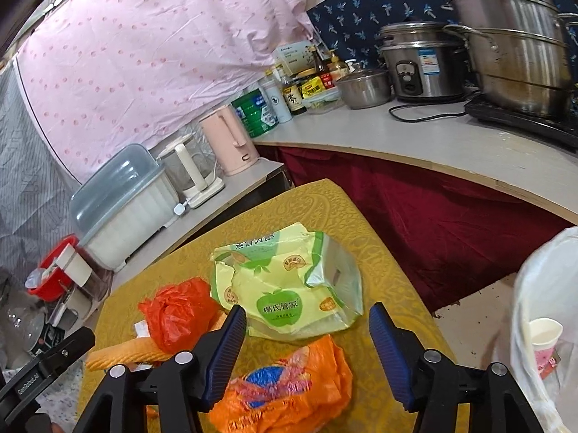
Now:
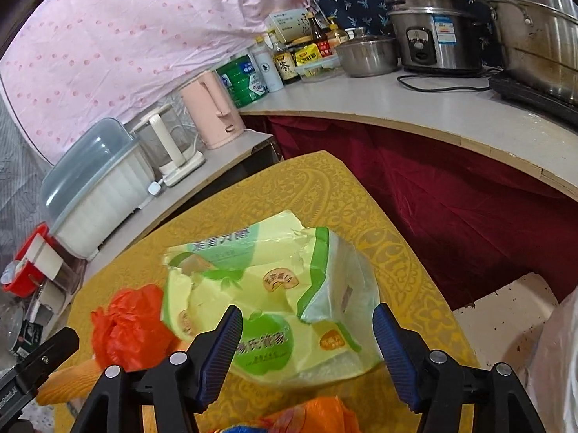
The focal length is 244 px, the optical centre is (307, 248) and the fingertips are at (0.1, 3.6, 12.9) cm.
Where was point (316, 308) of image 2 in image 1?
[315, 276]
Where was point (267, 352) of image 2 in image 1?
[285, 312]
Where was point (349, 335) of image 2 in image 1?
[337, 297]
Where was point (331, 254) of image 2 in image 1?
[324, 246]
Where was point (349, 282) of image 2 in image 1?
[338, 267]
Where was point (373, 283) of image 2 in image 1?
[356, 270]
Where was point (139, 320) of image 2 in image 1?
[190, 299]
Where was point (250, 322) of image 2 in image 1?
[273, 295]
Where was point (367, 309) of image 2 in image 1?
[351, 287]
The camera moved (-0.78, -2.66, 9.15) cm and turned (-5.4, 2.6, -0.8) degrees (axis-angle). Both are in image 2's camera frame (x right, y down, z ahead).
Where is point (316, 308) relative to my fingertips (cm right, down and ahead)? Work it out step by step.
In image 1: (315, 276)
Lens distortion: small
With the camera's turn undone = (315, 276) rotated by (5.4, -2.6, 0.8) degrees = (304, 253)
Parallax in y = 253 - 308 = -55 px
Pixels from centre = 253 - 248 = 5 px
Depth = (focal length × move down - pixels from centre × move ahead) / parallax = (244 × (-2.66) - 5 × 9.15) / (-55) = (-649.04 - 45.75) / (-55) = -694.79 / (-55) = 12.6 cm
Right of the camera = (x - centre x) × depth / focal length = (316 - 307) × 12.6 / 244 = 0.5 cm
Down from the camera = (y - centre y) × depth / focal length = (308 - 248) × 12.6 / 244 = 3.1 cm
From the fingertips = (right, down, depth) - fingertips = (0.5, 3.1, 12.6) - (0.1, 3.6, 12.9) = (0.4, -0.5, -0.3) cm
Between the fingers? yes
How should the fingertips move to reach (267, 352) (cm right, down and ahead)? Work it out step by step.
In image 1: (285, 312)
Lens distortion: too large to triangulate
Depth ≈ 14.7 cm
Right of the camera ≈ -2.6 cm
Down from the camera ≈ 6.7 cm
From the fingertips = (right, down, depth) - fingertips = (-2.6, 6.7, 14.7) - (0.1, 3.6, 12.9) = (-2.7, 3.1, 1.8) cm
Between the fingers? no
